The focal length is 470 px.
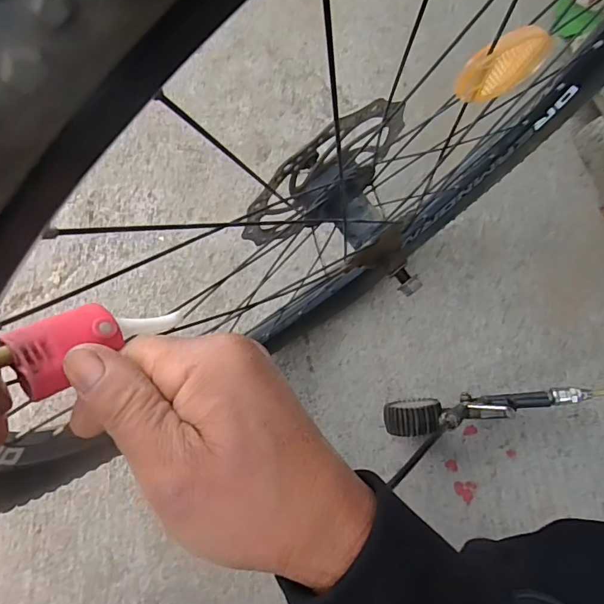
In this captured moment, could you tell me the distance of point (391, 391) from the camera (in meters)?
0.646

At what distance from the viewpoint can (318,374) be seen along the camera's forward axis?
645 mm

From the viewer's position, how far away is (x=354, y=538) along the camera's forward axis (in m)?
0.174

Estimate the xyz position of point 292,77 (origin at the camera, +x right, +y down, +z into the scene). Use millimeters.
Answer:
(-14, -338, 704)

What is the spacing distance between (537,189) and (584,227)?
87 mm

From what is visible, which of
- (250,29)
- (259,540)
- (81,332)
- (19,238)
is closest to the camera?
(19,238)

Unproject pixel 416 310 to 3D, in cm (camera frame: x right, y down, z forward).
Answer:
(16.3, 1.3, 66.4)

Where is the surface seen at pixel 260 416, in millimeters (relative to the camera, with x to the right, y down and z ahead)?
(-15, 42, 174)

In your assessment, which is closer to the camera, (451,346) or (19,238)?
(19,238)

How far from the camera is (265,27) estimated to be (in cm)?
71.2

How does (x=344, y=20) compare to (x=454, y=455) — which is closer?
(x=454, y=455)

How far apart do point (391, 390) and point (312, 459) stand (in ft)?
1.591

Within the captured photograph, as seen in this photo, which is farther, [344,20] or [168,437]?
[344,20]

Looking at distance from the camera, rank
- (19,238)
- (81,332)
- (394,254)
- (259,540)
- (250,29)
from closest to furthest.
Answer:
1. (19,238)
2. (259,540)
3. (81,332)
4. (394,254)
5. (250,29)

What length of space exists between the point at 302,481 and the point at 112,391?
0.078 meters

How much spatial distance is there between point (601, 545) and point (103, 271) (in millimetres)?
632

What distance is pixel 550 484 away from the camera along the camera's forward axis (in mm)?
629

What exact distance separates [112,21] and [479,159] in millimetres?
537

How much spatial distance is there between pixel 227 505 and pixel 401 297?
21.10 inches

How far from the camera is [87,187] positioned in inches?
26.90

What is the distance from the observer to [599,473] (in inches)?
24.89

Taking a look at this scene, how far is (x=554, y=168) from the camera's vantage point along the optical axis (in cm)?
66.9

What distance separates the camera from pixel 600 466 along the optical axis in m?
0.634
